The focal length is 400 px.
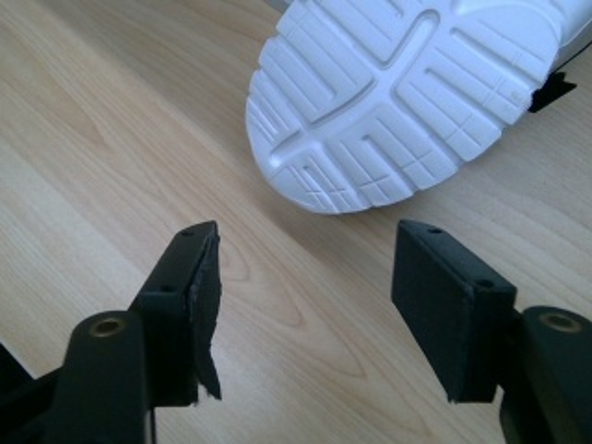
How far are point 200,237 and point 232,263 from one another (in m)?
0.118

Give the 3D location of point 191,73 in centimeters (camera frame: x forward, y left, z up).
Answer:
(23.6, 6.2, 8.9)

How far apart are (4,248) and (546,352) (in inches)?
10.29

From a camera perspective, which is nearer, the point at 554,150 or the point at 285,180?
the point at 285,180

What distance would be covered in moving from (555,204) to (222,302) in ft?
0.587

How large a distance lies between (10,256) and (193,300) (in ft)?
0.678

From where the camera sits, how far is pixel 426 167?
0.510 ft

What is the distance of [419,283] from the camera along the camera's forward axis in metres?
0.093

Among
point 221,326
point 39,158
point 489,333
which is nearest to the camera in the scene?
point 489,333

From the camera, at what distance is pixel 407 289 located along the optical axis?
0.100 metres

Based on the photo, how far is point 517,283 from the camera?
20.6 cm

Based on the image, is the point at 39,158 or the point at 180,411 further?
the point at 39,158

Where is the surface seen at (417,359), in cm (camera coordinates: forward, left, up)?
(20.2, -6.0, -6.8)

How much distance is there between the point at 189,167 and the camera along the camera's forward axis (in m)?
0.225

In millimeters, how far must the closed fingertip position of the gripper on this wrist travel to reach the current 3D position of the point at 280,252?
103

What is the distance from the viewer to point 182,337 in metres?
0.072

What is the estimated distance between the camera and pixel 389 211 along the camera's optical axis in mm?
215

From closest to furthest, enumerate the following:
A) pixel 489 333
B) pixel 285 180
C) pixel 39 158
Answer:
pixel 489 333 < pixel 285 180 < pixel 39 158

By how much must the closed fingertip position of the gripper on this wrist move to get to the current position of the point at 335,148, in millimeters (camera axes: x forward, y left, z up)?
(58, -14, 37)

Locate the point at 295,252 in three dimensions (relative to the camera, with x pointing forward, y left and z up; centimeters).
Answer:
(21.4, 0.1, -1.6)

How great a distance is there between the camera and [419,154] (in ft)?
0.511

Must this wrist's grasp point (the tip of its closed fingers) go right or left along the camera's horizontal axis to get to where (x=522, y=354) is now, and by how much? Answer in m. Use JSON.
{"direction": "right", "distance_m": 0.035}

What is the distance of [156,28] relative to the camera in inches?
9.54

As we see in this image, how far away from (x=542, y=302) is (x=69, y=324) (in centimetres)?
24.6

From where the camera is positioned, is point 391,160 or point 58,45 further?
point 58,45

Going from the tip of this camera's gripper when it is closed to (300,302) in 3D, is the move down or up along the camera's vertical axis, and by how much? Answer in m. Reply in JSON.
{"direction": "down", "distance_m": 0.035}

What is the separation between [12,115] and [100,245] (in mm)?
104
